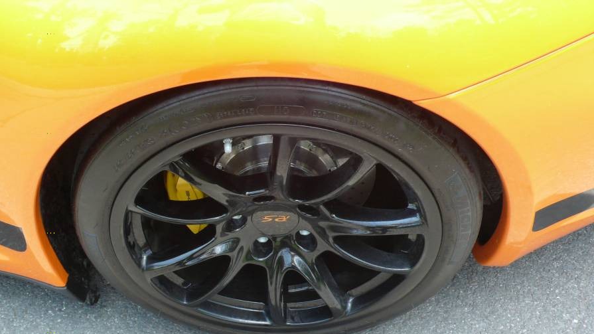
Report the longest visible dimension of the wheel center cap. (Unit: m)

Around 0.08 m

